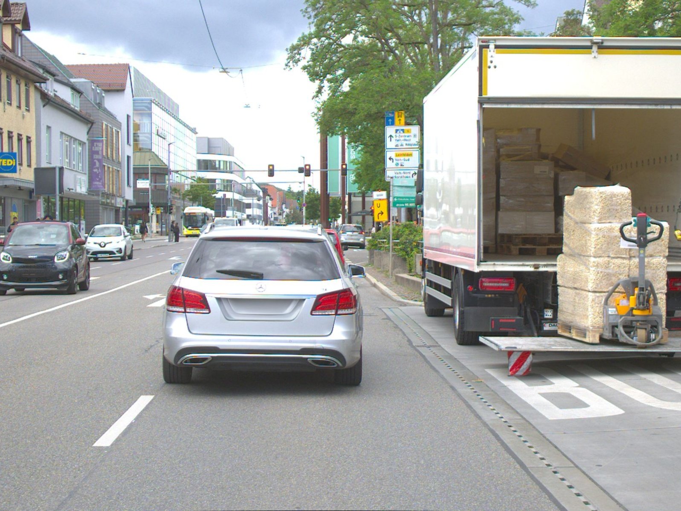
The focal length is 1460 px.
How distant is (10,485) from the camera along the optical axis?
8369mm

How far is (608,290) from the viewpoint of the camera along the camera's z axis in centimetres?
1441

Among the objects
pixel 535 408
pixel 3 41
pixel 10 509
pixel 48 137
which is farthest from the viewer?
pixel 48 137

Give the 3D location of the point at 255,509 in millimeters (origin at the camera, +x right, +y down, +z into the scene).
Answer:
(-460, 1357, 7860)

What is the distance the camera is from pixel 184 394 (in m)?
12.9

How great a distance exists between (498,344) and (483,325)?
252cm

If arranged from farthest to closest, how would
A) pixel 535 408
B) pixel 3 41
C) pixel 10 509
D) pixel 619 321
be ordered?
1. pixel 3 41
2. pixel 619 321
3. pixel 535 408
4. pixel 10 509

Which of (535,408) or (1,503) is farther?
(535,408)

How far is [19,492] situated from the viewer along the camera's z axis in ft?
27.2

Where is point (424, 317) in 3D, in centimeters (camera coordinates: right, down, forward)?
(138, 101, 2399)

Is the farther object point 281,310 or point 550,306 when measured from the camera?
point 550,306

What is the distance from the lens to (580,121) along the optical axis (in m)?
23.0

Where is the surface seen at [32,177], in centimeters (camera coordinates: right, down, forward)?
(-1378, -346, 6514)

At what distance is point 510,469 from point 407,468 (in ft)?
2.12

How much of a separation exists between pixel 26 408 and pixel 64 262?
63.3ft

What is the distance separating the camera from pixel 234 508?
7851 millimetres

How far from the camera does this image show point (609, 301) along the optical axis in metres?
14.5

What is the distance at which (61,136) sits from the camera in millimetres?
76806

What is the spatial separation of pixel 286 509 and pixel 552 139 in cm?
1469

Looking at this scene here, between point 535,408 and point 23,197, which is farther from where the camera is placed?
point 23,197

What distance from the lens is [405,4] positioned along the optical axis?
227ft

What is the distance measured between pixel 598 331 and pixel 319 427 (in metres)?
4.69

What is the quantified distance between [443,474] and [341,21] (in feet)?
188
